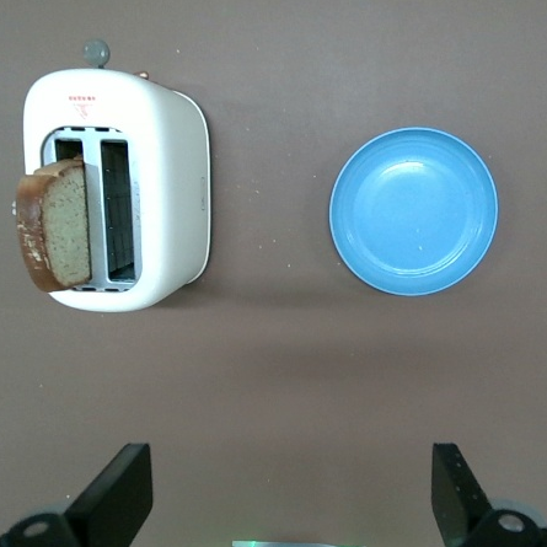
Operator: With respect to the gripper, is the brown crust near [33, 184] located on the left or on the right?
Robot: Easy: left.
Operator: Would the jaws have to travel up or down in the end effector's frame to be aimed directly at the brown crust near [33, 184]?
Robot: Move the gripper up.
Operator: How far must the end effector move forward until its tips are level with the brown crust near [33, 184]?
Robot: Still 21.5 centimetres.
